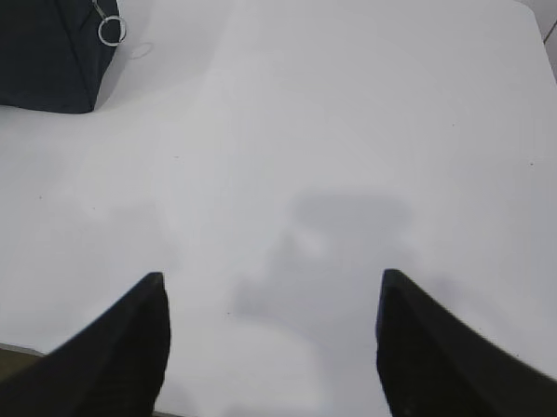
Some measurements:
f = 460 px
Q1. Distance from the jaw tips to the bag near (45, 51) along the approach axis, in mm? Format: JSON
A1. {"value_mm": 319}

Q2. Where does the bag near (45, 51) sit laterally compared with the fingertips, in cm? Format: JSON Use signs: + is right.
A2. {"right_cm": -18.7}

